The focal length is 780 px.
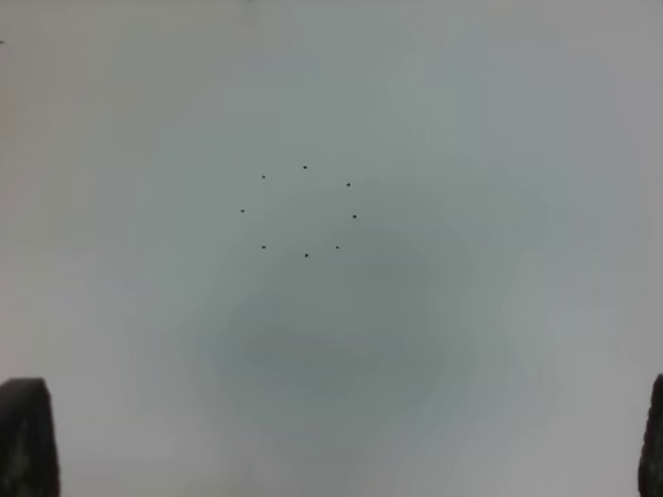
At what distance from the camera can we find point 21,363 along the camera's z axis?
0.44 meters

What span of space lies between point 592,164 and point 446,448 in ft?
0.84

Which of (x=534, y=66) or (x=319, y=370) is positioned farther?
(x=534, y=66)

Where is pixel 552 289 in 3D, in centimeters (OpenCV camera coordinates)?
(13.4, 2.4, 47.7)

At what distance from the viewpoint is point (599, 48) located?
65.9 centimetres

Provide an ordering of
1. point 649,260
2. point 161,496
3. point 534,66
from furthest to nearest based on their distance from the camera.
point 534,66, point 649,260, point 161,496

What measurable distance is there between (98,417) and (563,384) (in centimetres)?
24.9

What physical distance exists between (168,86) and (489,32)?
0.28 meters

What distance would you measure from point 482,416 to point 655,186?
0.756 ft

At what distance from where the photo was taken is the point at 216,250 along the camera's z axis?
50.0 centimetres

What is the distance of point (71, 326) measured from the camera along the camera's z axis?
0.46 meters

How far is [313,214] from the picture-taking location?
1.710ft

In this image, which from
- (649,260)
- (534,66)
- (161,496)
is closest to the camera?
(161,496)

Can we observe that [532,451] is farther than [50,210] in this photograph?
No

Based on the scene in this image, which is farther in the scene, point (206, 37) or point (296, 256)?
point (206, 37)

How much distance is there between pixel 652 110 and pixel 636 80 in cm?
3.9

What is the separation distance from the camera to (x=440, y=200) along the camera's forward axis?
532 millimetres

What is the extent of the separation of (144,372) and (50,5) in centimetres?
43.3

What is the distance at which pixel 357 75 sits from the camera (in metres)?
0.63

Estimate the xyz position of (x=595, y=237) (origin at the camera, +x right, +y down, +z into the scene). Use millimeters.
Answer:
(169, -7, 507)

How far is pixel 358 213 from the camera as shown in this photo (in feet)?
1.71

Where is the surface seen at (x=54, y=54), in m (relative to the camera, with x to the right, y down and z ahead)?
(-0.233, -0.163, 0.659)

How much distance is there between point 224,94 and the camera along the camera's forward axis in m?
0.62
